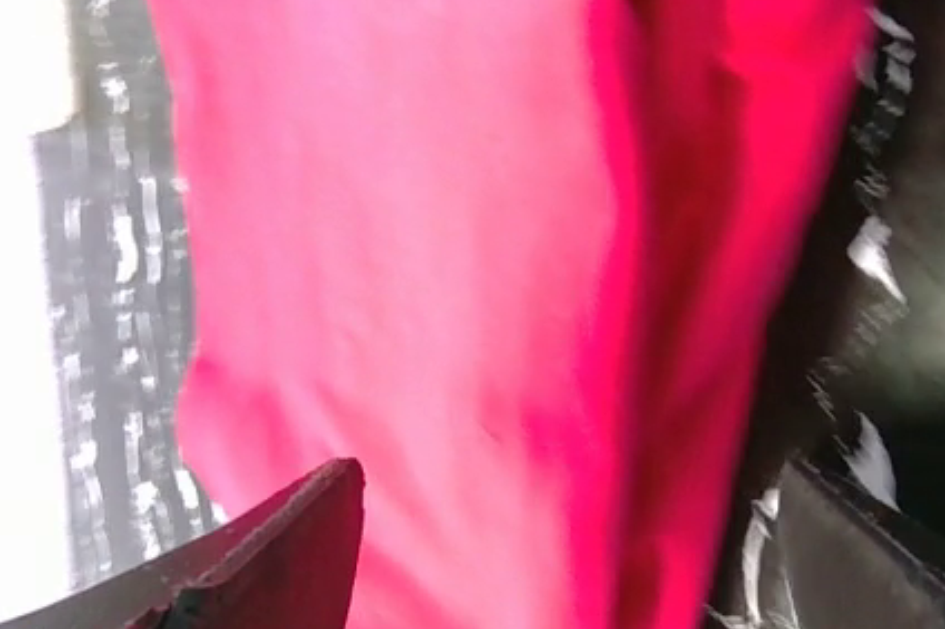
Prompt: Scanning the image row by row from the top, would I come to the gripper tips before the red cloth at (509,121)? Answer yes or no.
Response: no

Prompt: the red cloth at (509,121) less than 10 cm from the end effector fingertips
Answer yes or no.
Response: yes

